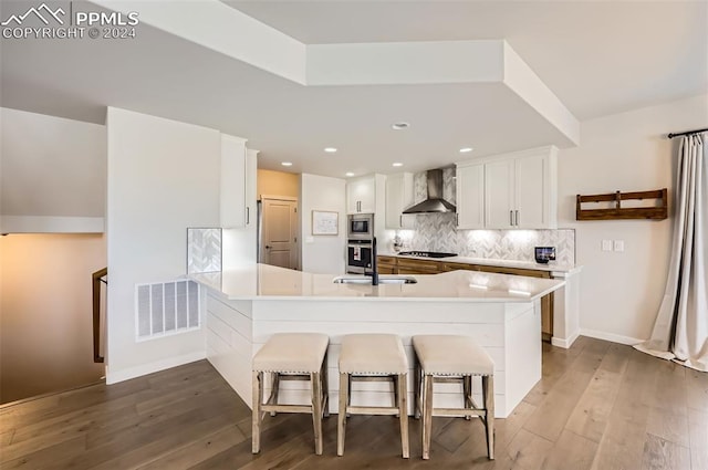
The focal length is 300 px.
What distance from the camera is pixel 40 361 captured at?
12.3ft

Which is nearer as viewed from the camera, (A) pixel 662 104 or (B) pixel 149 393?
(B) pixel 149 393

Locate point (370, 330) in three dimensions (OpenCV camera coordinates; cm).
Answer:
(11, 67, 213)

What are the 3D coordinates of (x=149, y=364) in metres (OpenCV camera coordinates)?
(-1.86, 1.18, 2.76)

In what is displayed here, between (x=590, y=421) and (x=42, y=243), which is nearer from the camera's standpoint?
(x=590, y=421)

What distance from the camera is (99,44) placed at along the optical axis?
166 centimetres

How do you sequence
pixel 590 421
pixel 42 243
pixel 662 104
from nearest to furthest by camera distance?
pixel 590 421, pixel 662 104, pixel 42 243

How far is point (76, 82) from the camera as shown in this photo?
210cm

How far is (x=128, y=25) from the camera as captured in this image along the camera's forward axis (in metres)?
1.52

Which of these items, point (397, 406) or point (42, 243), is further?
point (42, 243)

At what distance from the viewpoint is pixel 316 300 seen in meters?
2.01

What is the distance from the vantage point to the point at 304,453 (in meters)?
1.75

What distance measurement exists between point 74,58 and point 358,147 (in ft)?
8.47

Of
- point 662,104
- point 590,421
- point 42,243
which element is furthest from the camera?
point 42,243

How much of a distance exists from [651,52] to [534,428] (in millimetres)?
2819

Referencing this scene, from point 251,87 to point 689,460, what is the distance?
11.5ft

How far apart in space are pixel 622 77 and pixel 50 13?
157 inches

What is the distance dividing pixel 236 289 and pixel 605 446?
2.53 m

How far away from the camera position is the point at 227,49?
1747mm

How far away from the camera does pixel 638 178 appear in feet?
10.8

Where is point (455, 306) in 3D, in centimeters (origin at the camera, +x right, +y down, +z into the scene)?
(70, 50, 208)

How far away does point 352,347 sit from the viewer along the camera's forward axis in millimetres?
1832

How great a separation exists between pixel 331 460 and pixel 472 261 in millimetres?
3105
